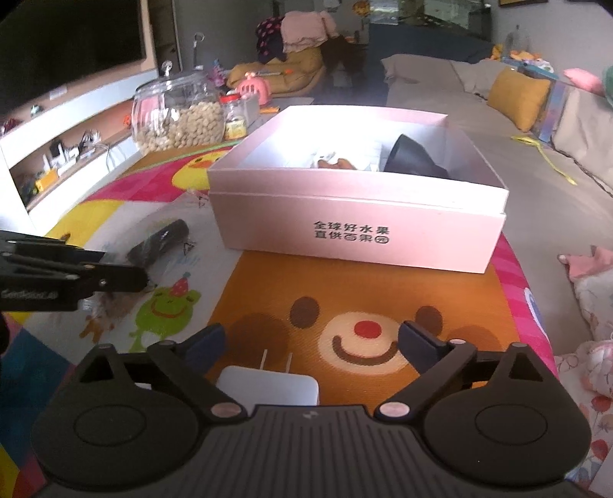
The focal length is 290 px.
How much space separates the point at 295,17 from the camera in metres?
1.851

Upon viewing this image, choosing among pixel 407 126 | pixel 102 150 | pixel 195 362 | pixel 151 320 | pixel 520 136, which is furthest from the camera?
pixel 102 150

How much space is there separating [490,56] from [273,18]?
6.253 ft

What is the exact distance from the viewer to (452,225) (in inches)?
6.44

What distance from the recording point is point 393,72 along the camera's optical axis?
1.601 m

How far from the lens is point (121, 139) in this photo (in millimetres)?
1823

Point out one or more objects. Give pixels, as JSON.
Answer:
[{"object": "white plug adapter", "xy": [268, 387]}]

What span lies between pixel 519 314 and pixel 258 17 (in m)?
5.427

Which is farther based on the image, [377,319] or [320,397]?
[377,319]

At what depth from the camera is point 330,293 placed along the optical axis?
0.184 metres

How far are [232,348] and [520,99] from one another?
1.316 meters

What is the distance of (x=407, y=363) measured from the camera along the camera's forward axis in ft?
0.465

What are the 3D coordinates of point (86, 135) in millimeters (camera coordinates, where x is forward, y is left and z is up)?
(1699, 1901, 1052)

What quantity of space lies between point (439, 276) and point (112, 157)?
2.453 metres

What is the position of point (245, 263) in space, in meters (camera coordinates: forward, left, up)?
(0.210, 0.049, -0.003)

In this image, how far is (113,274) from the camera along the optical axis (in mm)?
159

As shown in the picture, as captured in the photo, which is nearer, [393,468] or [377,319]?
[393,468]

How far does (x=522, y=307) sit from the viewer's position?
157mm
